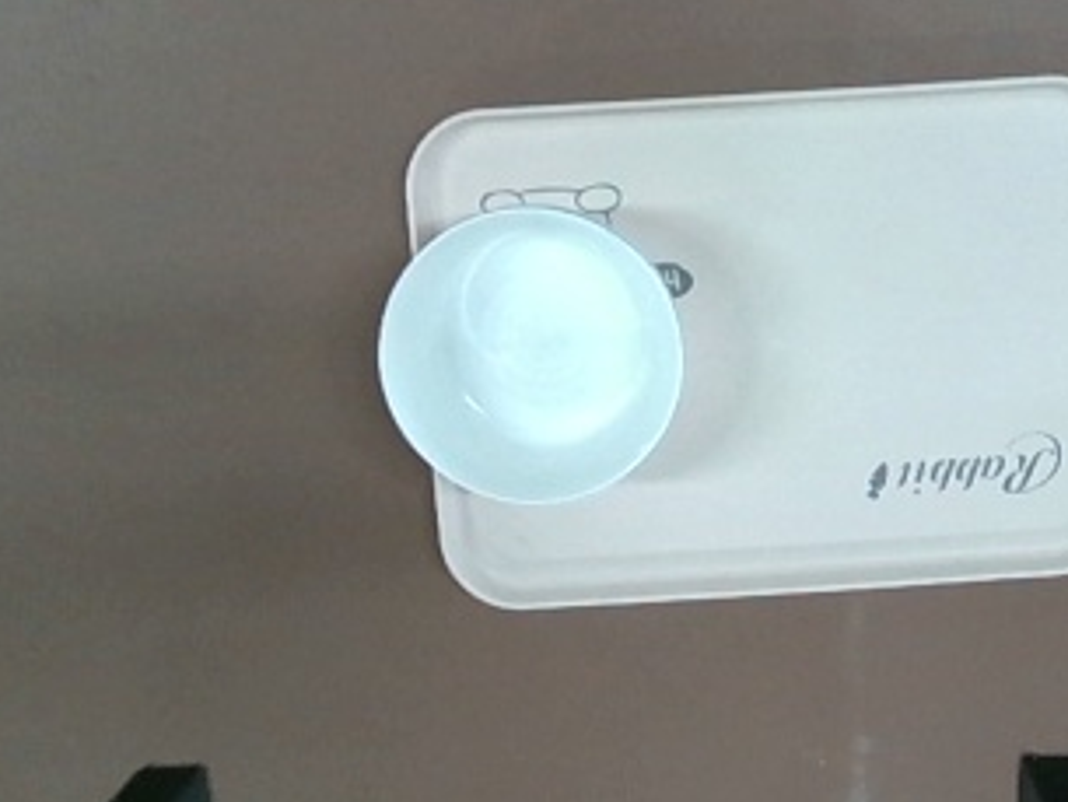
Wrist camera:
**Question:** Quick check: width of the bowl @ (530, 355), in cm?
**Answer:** 12.1 centimeters

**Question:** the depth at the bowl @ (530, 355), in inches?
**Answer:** 22.7 inches

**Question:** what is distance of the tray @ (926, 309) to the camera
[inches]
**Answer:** 23.3 inches

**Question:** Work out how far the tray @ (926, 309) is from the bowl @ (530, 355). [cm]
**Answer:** 17.2 centimeters

